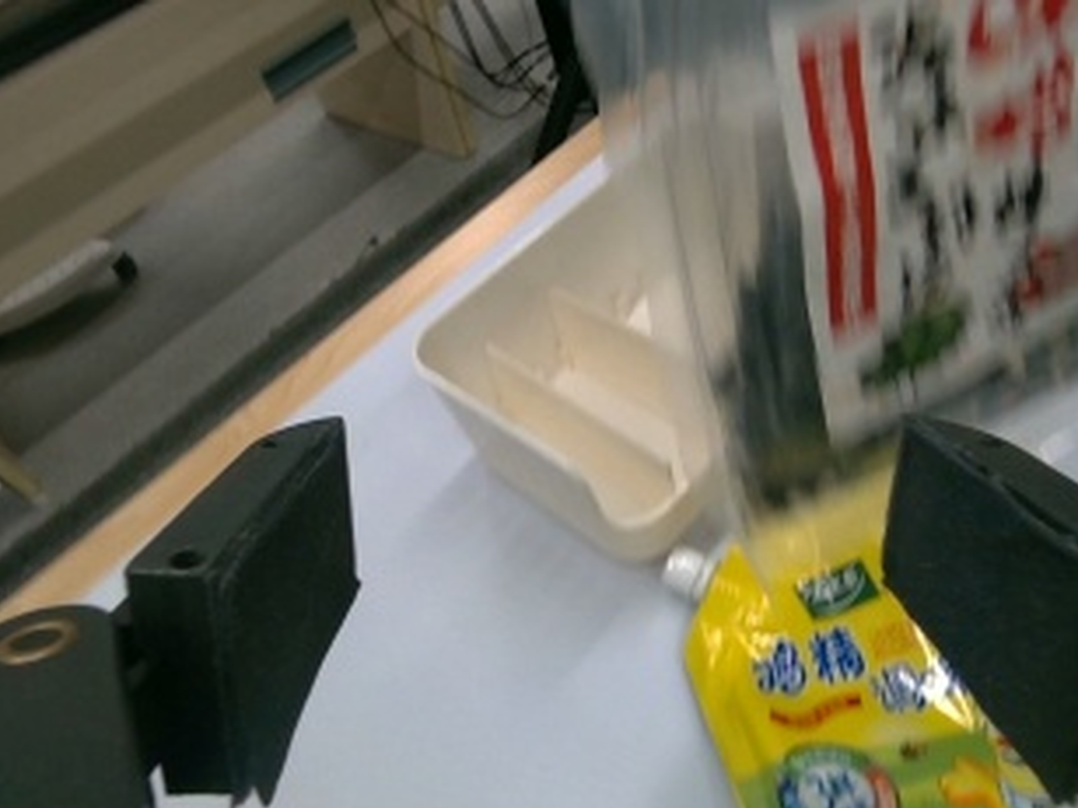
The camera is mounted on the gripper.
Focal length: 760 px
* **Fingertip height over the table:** 24.1 cm.
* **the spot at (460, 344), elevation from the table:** 7.1 cm.
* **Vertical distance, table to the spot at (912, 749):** 1.7 cm.
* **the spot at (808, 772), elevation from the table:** 2.1 cm.
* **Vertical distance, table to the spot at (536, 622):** 0.0 cm.
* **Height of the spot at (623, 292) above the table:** 1.8 cm.
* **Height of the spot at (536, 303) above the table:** 5.8 cm.
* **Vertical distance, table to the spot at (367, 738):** 0.0 cm.
